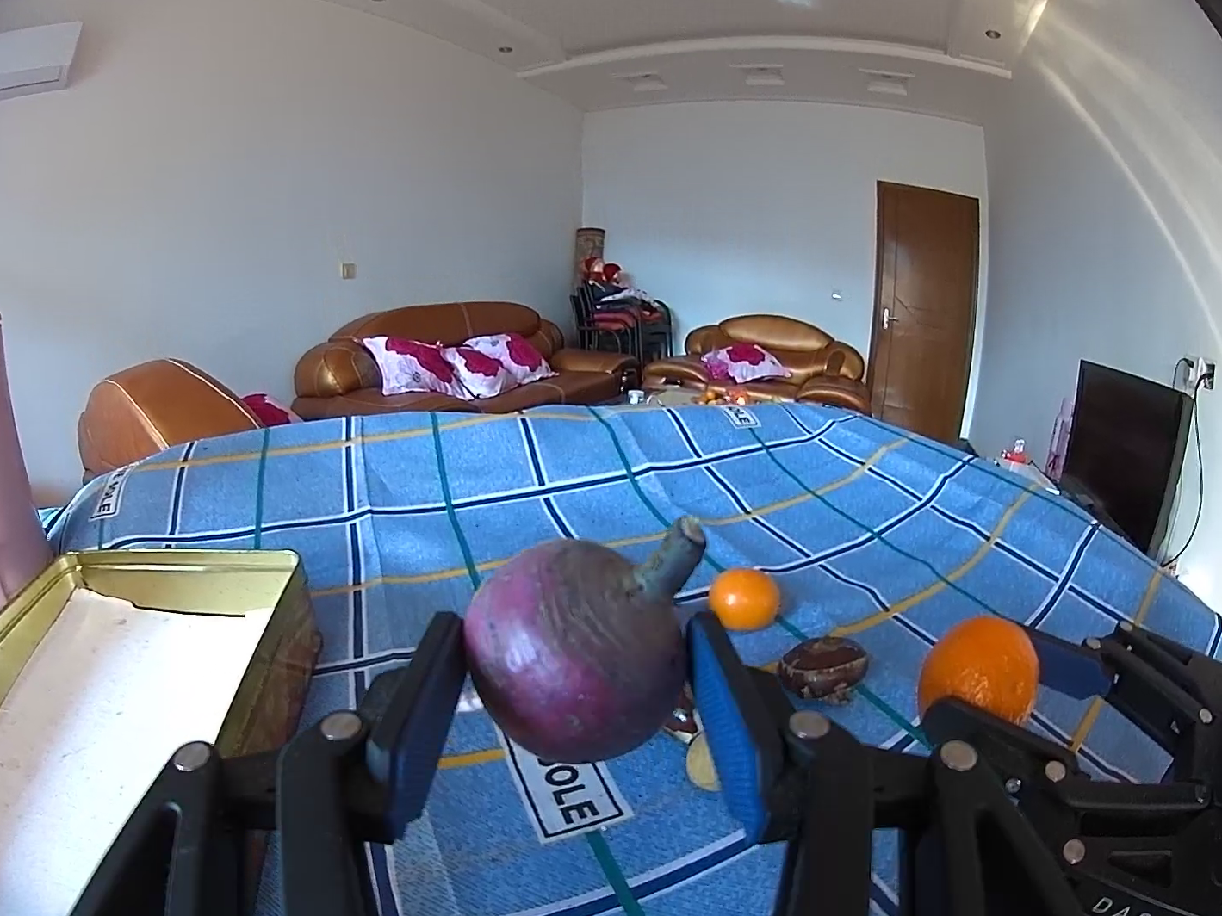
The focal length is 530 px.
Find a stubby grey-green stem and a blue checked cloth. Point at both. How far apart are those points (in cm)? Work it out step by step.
Stubby grey-green stem: pixel (678, 556), depth ~ 10.3 cm
Blue checked cloth: pixel (640, 913), depth ~ 13.1 cm
Gap across the image ~ 12.6 cm
Depth gap = 13.1 - 10.3 = 2.8 cm
Distance = sqrt(gap across the image**2 + depth gap**2) = sqrt(12.6**2 + 2.8**2) = 12.9 cm
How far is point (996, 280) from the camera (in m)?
2.881
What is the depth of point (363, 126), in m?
2.339
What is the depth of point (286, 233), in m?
2.190
